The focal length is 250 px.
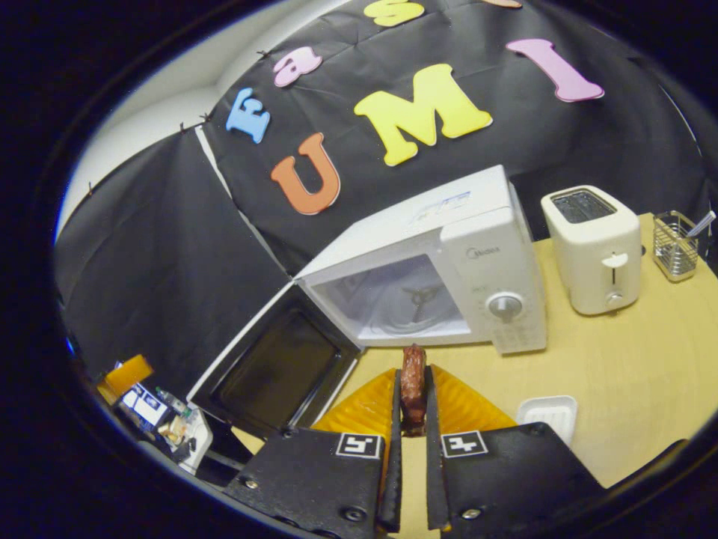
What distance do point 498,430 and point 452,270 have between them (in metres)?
0.22

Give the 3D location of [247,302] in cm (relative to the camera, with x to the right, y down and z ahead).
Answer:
(-48.8, 15.5, 94.6)

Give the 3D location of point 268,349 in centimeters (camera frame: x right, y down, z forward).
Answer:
(-15.8, 14.9, 36.3)

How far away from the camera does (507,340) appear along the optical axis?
0.840ft

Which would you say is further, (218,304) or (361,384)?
(218,304)

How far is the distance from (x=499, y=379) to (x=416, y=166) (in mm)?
647

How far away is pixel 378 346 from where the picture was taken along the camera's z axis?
1.625ft

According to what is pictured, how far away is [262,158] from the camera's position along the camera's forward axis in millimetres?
795

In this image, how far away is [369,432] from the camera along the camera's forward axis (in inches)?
2.73

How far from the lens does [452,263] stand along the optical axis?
25.1 cm

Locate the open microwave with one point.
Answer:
(438, 288)

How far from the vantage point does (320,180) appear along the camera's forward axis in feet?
2.53

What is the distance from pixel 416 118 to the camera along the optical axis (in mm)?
555

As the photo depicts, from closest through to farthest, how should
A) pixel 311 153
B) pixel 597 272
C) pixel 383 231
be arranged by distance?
pixel 597 272
pixel 383 231
pixel 311 153

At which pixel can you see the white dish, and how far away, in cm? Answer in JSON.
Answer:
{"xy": [548, 412], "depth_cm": 16.2}

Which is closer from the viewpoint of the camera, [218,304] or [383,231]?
[383,231]

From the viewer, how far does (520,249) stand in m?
0.18

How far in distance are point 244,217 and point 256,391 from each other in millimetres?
862

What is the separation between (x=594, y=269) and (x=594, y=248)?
3.6 cm
